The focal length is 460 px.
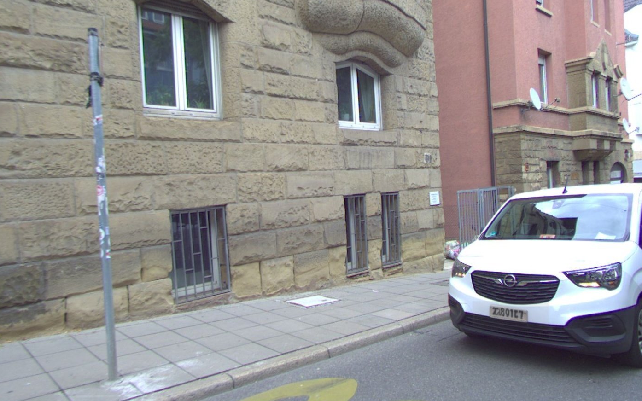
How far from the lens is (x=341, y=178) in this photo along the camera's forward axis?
8779 millimetres

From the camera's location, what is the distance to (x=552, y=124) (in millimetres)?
16803

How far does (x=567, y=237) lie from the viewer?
16.8ft

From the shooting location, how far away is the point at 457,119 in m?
16.4

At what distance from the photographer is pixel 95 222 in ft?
17.9

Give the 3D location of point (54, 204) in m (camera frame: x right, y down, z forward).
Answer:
(-3.16, 0.04, 5.14)

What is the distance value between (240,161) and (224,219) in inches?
35.8

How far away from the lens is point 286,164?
775 cm

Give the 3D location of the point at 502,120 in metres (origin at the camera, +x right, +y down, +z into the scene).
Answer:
(5.78, -2.49, 15.33)

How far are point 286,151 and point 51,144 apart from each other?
3.70 meters

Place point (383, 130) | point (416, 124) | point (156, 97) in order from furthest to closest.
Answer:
1. point (416, 124)
2. point (383, 130)
3. point (156, 97)

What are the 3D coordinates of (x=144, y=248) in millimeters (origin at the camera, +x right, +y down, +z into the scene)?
(-2363, 624, 5927)

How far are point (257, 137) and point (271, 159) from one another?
42cm

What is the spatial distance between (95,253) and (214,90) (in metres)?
3.11

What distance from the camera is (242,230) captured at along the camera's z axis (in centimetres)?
706

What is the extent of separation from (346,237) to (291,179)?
1.72 m

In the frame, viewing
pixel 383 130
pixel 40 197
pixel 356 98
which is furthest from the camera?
pixel 356 98

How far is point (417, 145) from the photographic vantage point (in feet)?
34.9

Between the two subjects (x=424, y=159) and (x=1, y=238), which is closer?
(x=1, y=238)

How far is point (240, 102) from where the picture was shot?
715 cm

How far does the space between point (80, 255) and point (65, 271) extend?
252mm

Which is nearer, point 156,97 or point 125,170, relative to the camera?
point 125,170

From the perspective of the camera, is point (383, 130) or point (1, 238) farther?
point (383, 130)
